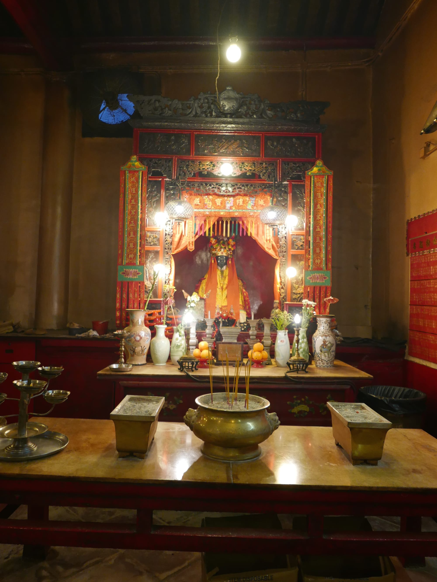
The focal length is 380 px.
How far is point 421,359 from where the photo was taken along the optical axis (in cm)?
373

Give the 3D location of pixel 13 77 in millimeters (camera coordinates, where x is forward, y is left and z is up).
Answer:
(5379, 2930, 3050)

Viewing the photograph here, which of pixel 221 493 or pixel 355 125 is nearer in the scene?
pixel 221 493

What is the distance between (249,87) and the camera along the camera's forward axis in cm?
540

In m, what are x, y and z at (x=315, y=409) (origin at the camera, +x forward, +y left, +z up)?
(3.36, -0.86, -1.05)

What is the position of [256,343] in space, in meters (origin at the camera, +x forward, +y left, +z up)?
(3.95, -0.40, -0.55)

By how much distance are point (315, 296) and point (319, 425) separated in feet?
5.00

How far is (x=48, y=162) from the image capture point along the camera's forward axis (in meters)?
5.20

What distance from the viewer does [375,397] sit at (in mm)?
3254

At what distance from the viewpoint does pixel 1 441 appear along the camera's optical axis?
170 cm

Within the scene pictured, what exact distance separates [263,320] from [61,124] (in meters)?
3.90

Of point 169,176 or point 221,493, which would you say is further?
point 169,176

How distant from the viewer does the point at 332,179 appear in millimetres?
4980

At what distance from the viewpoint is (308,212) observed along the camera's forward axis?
441 centimetres

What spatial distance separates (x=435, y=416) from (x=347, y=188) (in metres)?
3.18

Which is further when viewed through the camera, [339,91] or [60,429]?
[339,91]

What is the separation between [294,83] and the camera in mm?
5367

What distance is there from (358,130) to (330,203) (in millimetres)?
1639

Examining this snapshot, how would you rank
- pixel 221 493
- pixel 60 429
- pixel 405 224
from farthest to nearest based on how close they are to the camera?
pixel 405 224
pixel 60 429
pixel 221 493

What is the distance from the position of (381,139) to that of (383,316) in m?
2.31

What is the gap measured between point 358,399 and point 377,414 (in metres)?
2.00

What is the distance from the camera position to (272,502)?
1.40m

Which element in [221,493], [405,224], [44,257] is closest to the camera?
[221,493]
